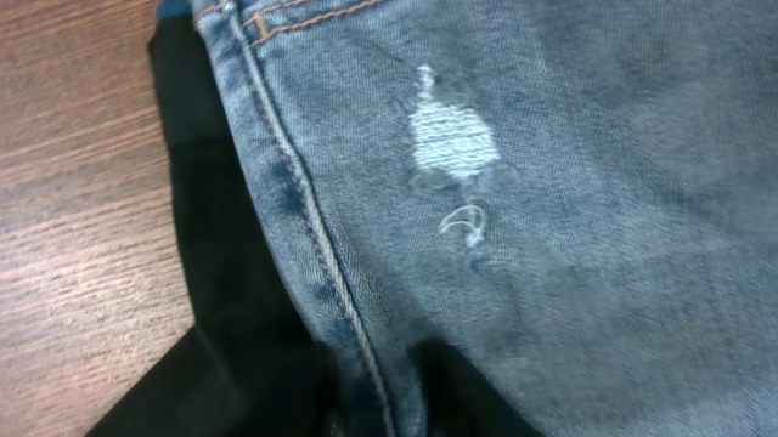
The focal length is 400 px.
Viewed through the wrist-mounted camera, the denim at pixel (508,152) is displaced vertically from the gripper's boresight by 1.8 inches up.
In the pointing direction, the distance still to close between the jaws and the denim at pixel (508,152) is 0.9 inches.
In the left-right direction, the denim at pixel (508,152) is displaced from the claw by 1.2 inches to the right.
